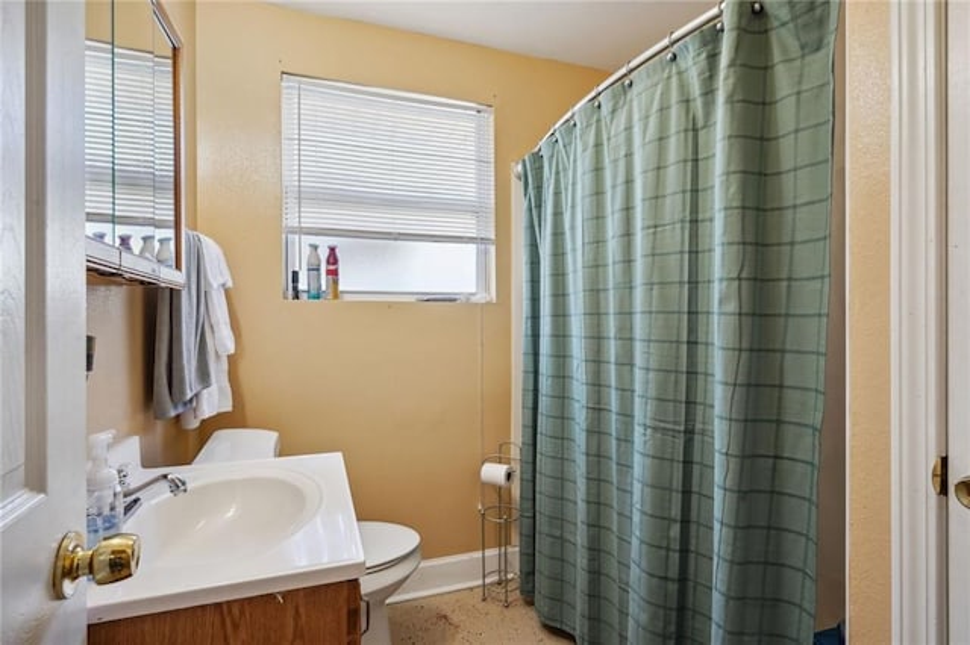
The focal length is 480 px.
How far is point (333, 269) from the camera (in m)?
1.996
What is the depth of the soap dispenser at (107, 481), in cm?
90.1
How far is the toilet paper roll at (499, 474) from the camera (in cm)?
202.7
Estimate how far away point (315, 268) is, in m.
1.952
